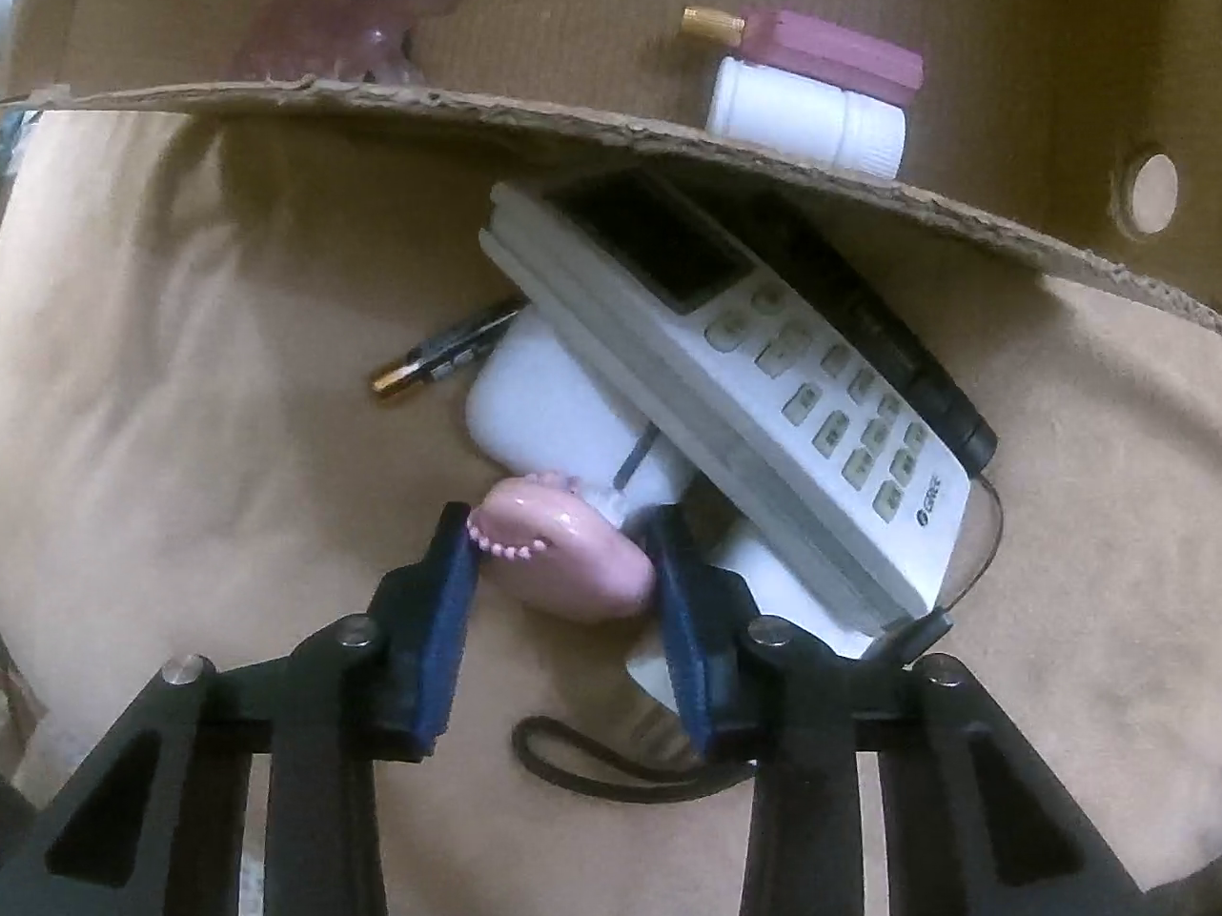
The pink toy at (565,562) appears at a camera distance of 10cm.
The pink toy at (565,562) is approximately 3cm in width.
